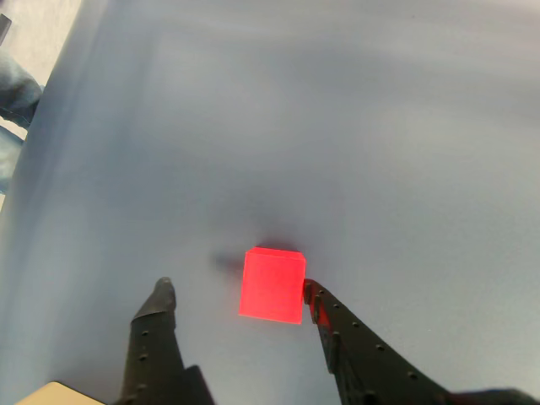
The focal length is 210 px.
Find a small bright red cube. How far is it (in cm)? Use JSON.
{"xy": [263, 304], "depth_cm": 11.5}
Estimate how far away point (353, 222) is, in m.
0.154
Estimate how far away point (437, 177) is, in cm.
15.7
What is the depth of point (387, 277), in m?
0.151
